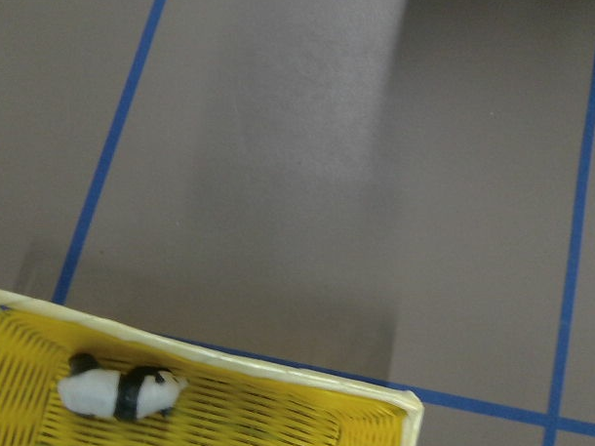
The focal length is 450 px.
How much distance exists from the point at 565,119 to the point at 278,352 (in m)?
0.32

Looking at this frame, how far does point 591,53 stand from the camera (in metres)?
0.41

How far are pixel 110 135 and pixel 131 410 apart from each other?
0.21 m

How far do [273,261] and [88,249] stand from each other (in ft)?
0.48

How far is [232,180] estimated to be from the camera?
37.3 cm

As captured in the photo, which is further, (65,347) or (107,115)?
(107,115)

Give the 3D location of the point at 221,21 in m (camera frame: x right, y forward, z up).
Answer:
(-0.067, 0.396, 0.177)

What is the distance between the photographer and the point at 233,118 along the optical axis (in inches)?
15.01

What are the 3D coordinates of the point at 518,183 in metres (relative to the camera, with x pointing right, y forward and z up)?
(0.190, 0.385, 0.034)

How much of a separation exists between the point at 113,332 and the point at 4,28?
29.0 centimetres

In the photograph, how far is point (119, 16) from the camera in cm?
39.1

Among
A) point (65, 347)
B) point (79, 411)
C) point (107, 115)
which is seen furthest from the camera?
point (107, 115)

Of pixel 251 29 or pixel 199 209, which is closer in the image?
pixel 199 209

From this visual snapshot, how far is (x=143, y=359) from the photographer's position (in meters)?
0.33

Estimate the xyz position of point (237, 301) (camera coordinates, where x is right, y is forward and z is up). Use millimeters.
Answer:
(-47, 357, -62)

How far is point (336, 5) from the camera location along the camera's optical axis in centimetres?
40.4

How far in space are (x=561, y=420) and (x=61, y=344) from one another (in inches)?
15.20

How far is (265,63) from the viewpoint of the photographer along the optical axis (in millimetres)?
391

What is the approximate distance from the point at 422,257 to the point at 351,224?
6.4 cm

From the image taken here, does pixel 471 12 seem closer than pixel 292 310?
No

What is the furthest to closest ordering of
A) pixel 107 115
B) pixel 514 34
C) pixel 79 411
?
pixel 514 34 > pixel 107 115 > pixel 79 411

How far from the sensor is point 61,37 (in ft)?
1.26

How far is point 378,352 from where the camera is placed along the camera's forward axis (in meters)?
0.36
